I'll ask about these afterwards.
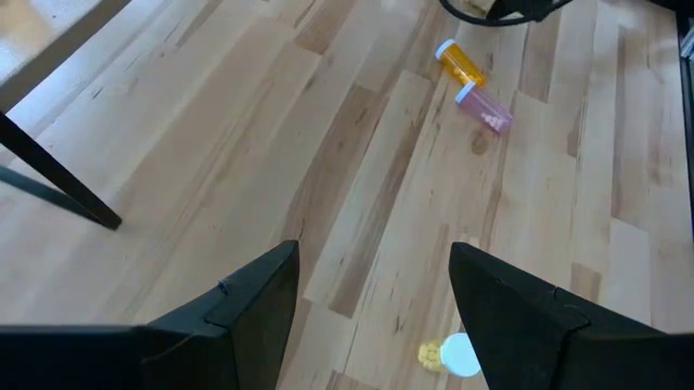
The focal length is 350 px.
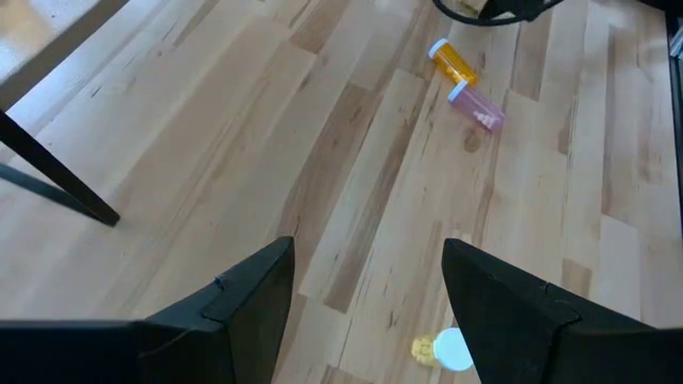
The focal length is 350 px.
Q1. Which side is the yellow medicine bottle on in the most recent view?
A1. right

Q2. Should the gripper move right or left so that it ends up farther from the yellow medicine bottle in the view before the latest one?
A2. left

